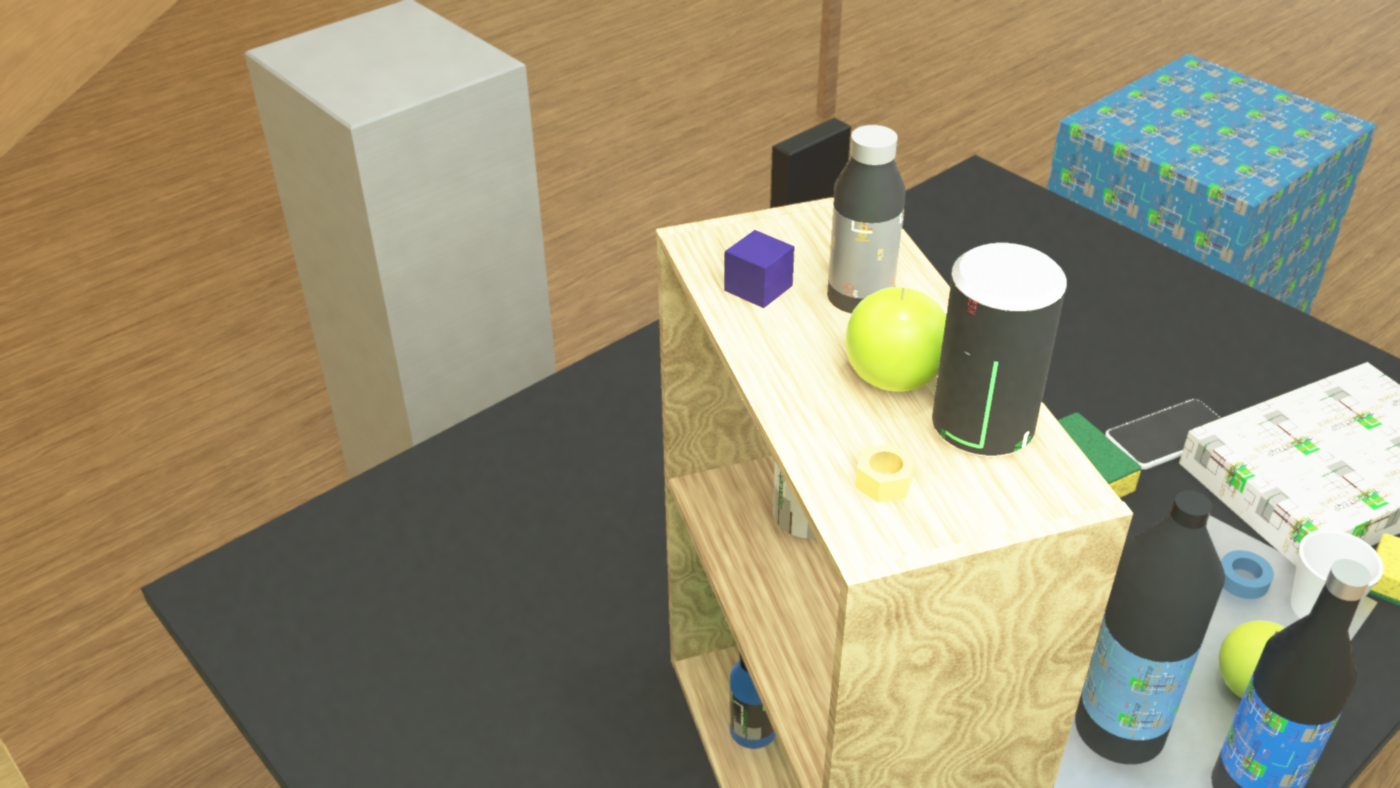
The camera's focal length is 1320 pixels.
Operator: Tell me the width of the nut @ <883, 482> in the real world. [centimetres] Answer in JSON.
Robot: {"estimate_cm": 3.3}
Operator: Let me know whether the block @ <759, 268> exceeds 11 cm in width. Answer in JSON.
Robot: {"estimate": false}
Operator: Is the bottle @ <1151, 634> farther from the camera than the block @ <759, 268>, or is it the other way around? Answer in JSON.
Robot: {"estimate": "bottle"}
